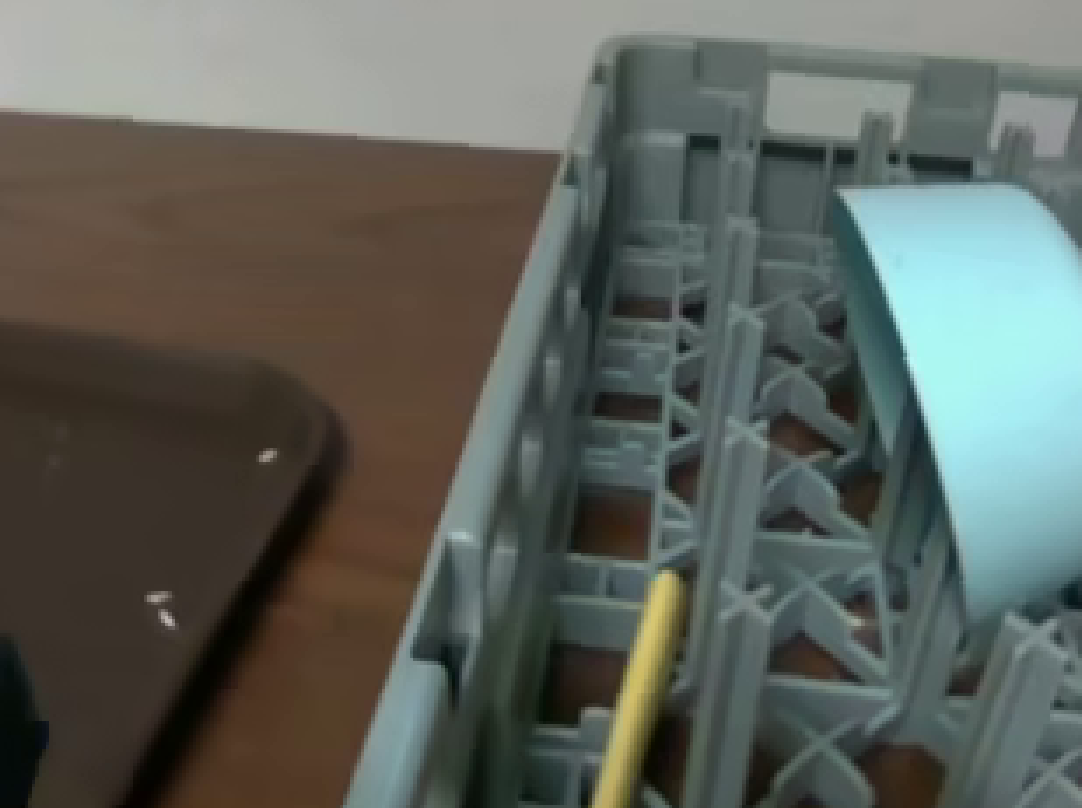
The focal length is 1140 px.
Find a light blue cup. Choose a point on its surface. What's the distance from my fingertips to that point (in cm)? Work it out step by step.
Where the fingertips would meet: at (568, 726), depth ≈ 9.5 cm
Light blue cup: at (989, 344), depth ≈ 24.6 cm
Ahead = object depth - fingertip depth = 24.6 - 9.5 = 15.1 cm
Right of the fingertips ≈ 9.1 cm
Down from the fingertips ≈ -2.7 cm
Distance = √(ahead² + right² + down²) = √(15.1² + 9.1² + (-2.7)²) = 17.8 cm
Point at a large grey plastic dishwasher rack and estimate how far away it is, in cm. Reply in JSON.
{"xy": [663, 414], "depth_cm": 39.0}
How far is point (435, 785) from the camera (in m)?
0.20
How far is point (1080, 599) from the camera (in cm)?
32.4
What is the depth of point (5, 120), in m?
0.62
